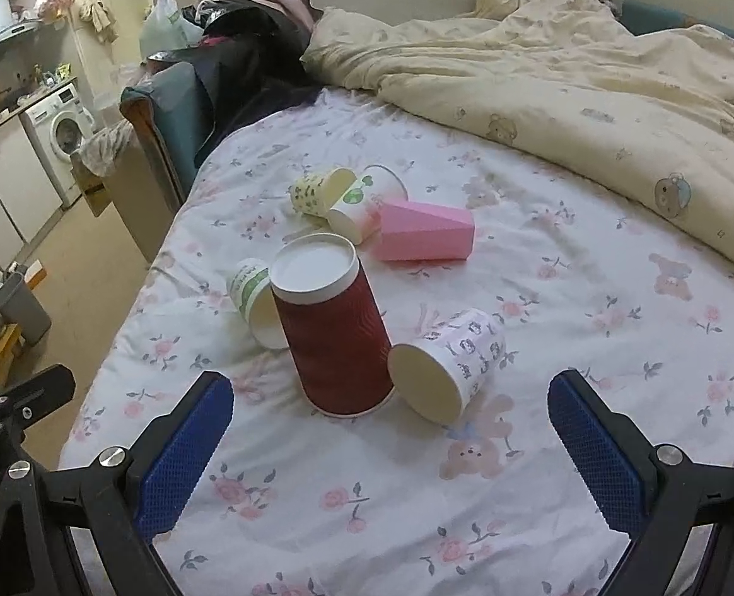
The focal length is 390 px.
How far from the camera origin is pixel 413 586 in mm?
189

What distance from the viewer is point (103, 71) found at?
2134 mm

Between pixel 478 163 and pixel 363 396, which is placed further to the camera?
pixel 478 163

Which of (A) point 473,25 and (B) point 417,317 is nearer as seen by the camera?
(B) point 417,317

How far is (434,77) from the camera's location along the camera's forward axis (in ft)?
2.105

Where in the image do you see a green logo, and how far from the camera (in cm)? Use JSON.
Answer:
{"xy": [354, 196], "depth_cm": 42.4}

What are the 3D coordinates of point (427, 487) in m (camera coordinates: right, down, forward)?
(0.039, 0.131, 0.243)

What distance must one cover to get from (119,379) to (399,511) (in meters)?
0.296

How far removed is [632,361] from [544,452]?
11.4cm

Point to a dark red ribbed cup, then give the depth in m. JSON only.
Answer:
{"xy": [333, 325], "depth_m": 0.246}

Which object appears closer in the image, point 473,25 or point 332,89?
point 332,89

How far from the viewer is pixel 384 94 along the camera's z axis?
758 millimetres

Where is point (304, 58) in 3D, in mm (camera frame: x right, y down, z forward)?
(-203, -728, 1023)

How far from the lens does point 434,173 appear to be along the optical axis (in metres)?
0.544

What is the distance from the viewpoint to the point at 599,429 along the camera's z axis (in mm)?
77

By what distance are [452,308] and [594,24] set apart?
3.580ft

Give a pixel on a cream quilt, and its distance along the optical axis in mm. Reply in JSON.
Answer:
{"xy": [627, 97], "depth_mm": 481}

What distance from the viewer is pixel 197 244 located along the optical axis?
1.584 feet

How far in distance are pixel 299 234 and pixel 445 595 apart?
1.381ft

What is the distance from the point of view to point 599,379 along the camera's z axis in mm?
270
